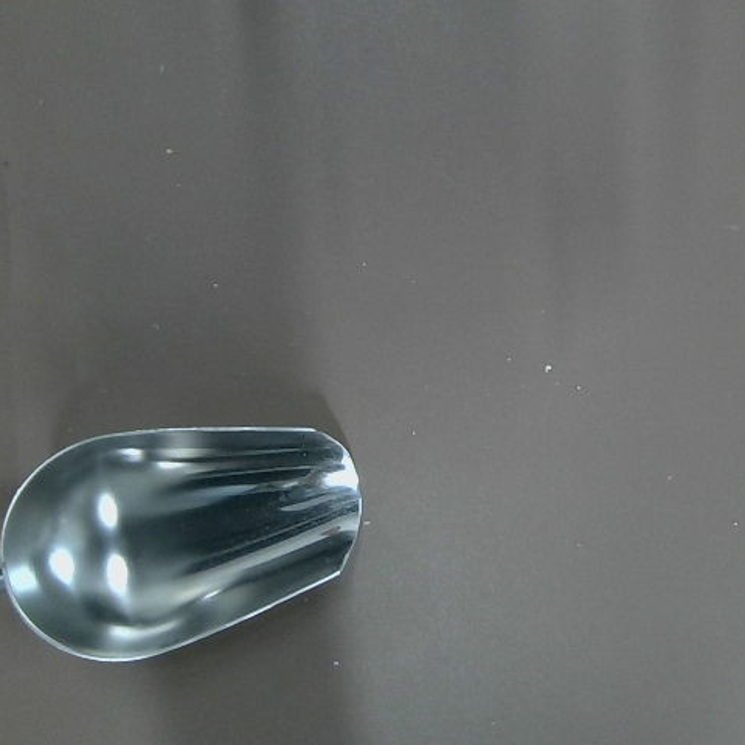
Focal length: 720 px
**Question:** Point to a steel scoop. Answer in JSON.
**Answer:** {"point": [180, 536]}

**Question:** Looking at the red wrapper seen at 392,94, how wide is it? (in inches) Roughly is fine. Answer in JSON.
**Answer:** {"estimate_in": null}

